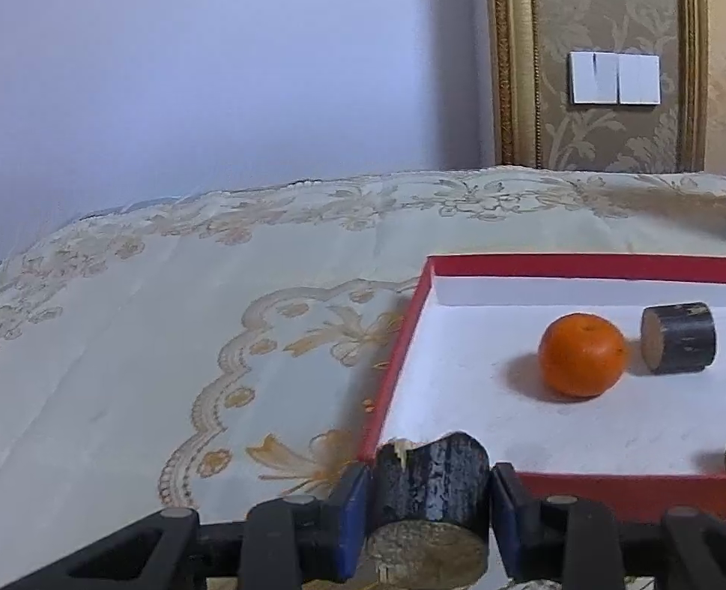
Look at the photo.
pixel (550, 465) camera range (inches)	9
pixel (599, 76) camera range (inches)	32
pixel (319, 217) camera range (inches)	22
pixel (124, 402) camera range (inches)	12
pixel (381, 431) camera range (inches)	9
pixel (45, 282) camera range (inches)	21
